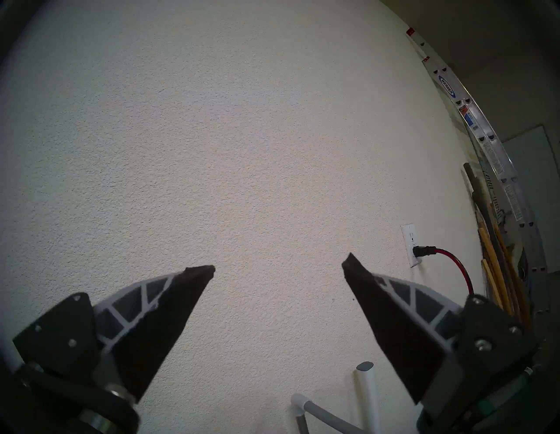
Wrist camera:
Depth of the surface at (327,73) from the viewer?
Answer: That's 56.3 cm.
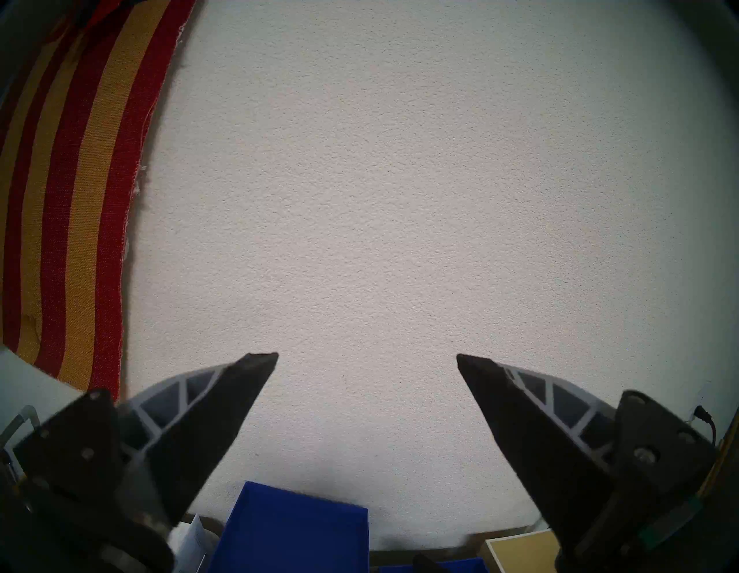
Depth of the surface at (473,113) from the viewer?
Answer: That's 27.6 cm.
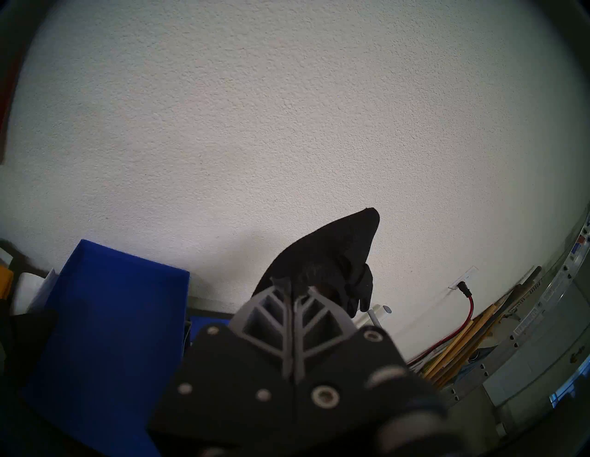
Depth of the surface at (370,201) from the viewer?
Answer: That's 37.6 cm.
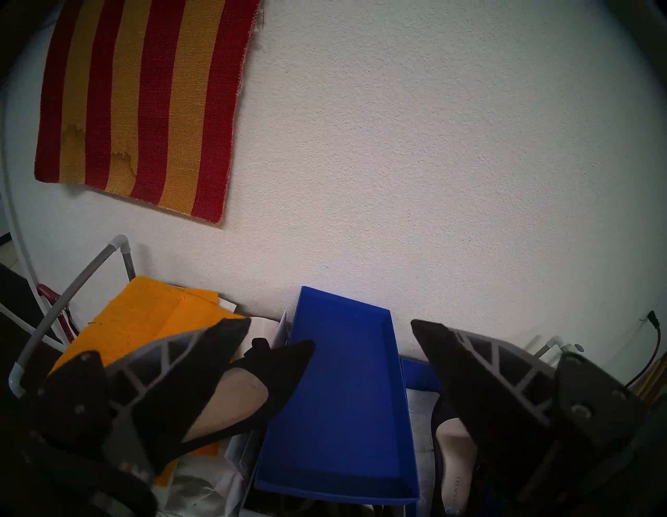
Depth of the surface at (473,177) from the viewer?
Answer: That's 33.1 cm.
